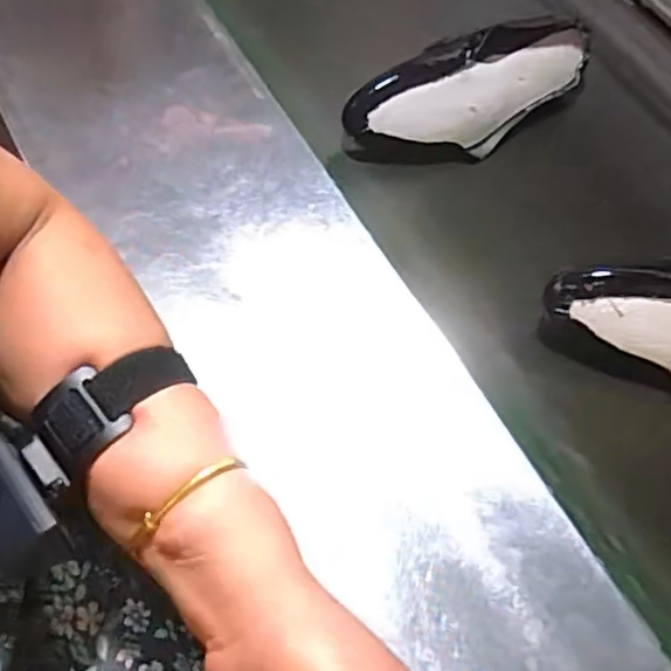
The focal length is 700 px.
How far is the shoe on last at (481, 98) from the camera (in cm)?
67.9
